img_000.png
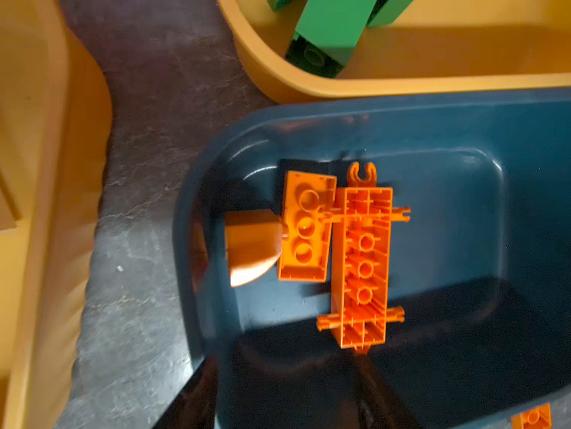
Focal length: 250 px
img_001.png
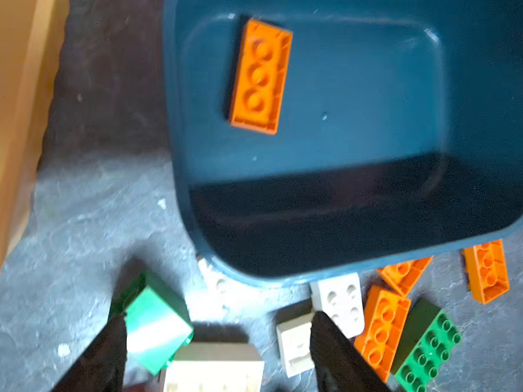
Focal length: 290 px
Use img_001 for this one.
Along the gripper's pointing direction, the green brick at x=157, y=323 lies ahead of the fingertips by 1.8 in.
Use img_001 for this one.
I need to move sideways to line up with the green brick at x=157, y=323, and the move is 1.4 in to the left.
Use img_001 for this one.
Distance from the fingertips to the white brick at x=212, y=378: 4.7 in.
